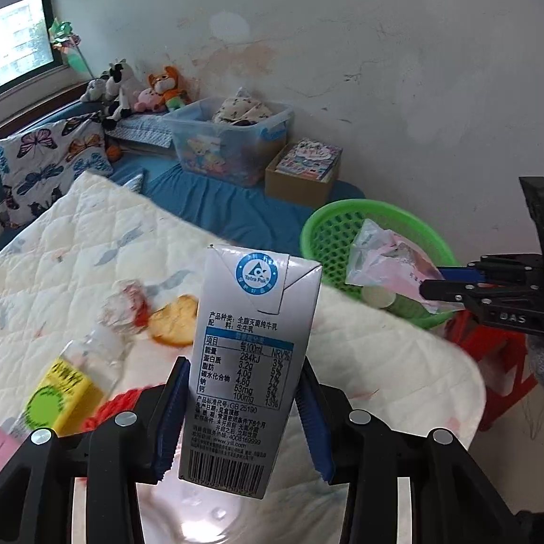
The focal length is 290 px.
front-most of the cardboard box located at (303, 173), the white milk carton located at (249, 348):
the white milk carton
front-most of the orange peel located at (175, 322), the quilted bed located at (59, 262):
the orange peel
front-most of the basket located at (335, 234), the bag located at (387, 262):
the bag
